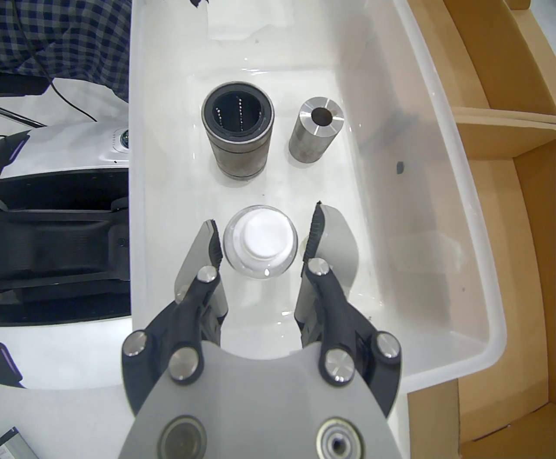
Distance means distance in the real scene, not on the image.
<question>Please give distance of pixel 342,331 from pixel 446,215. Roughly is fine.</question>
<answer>around 118 mm</answer>
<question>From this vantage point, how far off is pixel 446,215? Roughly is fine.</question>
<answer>around 127 mm</answer>
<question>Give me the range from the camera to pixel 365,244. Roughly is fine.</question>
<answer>around 208 mm</answer>
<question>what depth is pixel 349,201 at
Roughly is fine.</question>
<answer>around 214 mm</answer>
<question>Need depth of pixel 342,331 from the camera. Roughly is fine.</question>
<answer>around 66 mm</answer>
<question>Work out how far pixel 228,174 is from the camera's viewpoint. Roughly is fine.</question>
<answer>around 200 mm</answer>
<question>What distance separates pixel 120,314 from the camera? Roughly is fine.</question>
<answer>around 408 mm</answer>
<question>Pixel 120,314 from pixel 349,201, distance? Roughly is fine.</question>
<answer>around 473 mm</answer>
